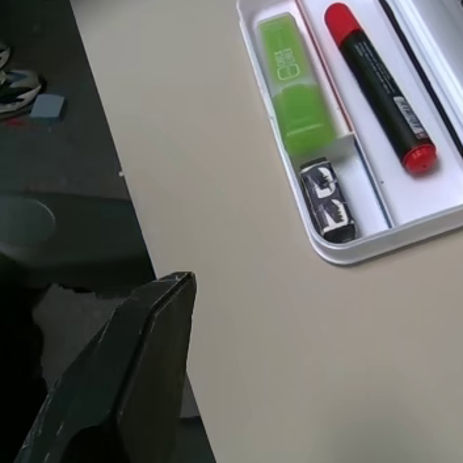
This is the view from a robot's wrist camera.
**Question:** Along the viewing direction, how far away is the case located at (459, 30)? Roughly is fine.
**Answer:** Approx. 24 cm.

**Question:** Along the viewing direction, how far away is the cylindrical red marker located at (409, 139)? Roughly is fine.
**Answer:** Approx. 26 cm.

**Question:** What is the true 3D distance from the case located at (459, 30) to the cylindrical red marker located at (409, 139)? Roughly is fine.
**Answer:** Approx. 5 cm.

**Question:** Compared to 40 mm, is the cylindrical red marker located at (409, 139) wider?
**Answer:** No.

